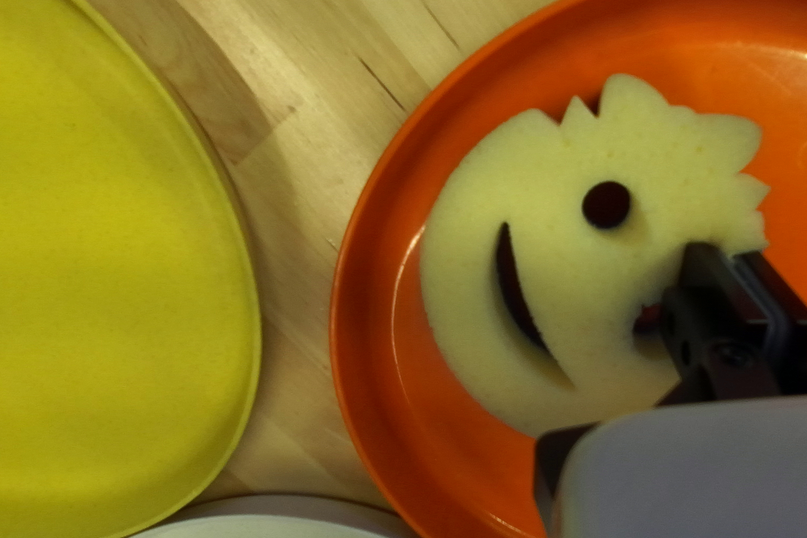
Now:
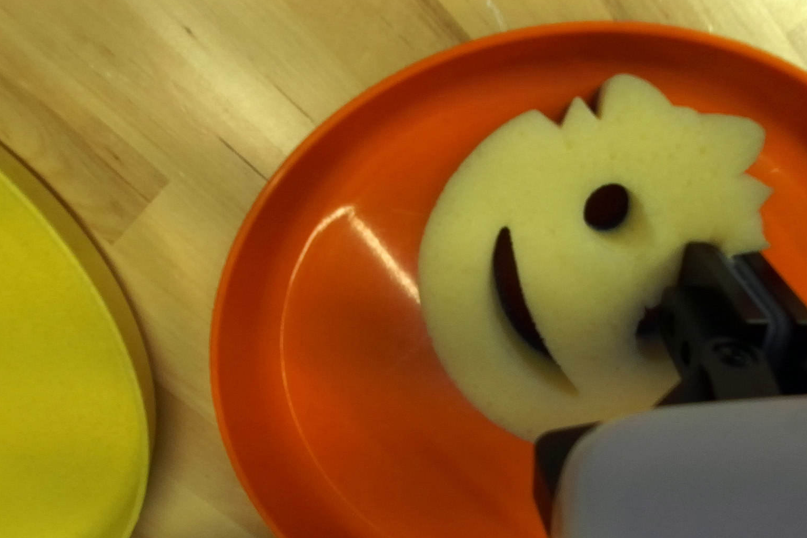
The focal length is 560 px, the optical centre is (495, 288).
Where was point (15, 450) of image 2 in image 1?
[110, 371]
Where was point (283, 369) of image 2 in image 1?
[393, 308]
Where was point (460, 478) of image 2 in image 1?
hidden
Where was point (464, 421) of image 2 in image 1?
hidden
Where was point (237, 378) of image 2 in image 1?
[353, 310]
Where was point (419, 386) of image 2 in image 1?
hidden
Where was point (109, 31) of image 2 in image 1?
out of view
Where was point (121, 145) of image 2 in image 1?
[259, 60]
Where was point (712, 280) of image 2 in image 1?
on the gripper
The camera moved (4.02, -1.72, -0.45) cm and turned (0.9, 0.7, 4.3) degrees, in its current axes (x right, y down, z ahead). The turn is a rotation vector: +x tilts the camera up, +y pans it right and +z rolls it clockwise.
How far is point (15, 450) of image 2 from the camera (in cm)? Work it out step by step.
Match in image 1: (110, 371)
Lens distortion: small
Without the rotation = (110, 371) rotated by (-0.9, -0.7, -4.3) degrees = (106, 410)
Disparity in x = 106 - 15 = 91 px
Pixels from centre = 106 - 495 = -389 px
Depth = (focal length * move right - pixels from centre * move ahead) / disparity = (560 * 4.02 - (-389) * (-0.45)) / 91 = (2251.2 - 175.05) / 91 = 2076.15 / 91 = 22.8 cm
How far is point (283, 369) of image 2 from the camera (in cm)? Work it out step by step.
Match in image 1: (393, 308)
Lens distortion: small
Without the rotation = (393, 308) rotated by (-0.9, -0.7, -4.3) degrees = (388, 325)
Disparity in x = 388 - 283 = 105 px
Pixels from centre = 388 - 495 = -107 px
Depth = (focal length * move right - pixels from centre * move ahead) / disparity = (560 * 4.02 - (-107) * (-0.45)) / 105 = (2251.2 - 48.15) / 105 = 2203.05 / 105 = 21.0 cm
